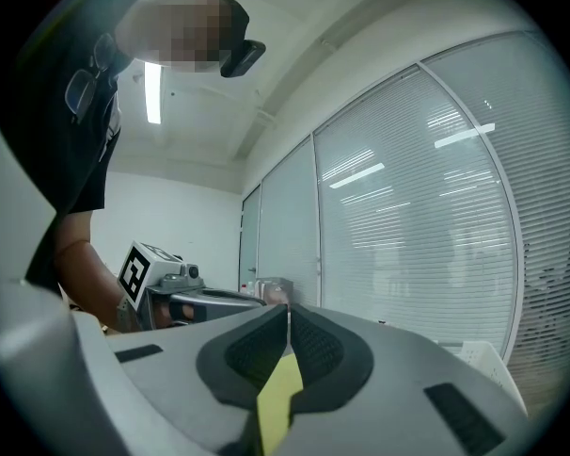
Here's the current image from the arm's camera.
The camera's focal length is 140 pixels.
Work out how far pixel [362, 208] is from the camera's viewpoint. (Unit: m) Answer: 0.772
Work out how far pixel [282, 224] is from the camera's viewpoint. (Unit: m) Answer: 1.443
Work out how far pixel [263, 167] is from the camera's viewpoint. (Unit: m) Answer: 2.060
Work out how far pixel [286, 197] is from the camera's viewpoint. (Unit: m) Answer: 1.454
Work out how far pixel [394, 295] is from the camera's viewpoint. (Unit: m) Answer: 0.551
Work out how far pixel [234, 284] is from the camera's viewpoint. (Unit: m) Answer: 2.467
